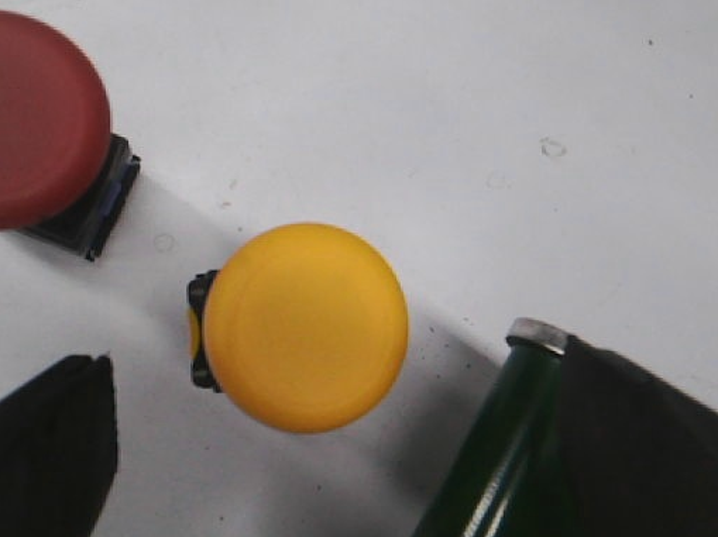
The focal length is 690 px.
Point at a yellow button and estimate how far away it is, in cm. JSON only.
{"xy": [305, 312], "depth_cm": 12.7}
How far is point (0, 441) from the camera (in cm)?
8.4
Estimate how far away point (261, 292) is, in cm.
12.5
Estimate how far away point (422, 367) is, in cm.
20.8
